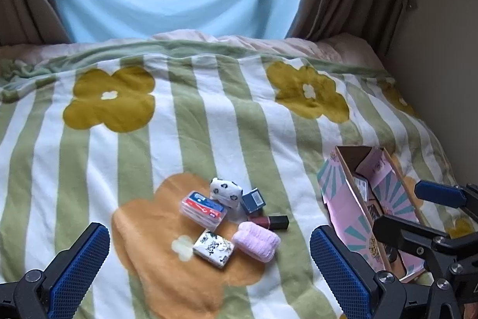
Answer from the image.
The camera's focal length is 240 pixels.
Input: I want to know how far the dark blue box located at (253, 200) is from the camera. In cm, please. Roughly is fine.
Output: 45 cm.
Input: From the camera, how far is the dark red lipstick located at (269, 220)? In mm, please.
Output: 444 mm.
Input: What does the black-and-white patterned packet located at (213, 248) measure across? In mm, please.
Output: 66 mm.
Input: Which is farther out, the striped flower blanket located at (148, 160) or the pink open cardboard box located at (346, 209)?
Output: The striped flower blanket.
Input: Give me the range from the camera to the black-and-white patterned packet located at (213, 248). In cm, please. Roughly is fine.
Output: 40 cm.
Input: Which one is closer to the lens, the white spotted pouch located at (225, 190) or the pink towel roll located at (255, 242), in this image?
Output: The pink towel roll.
